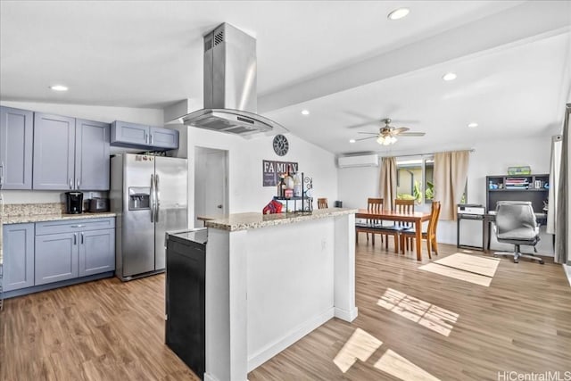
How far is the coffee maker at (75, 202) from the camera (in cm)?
375.8
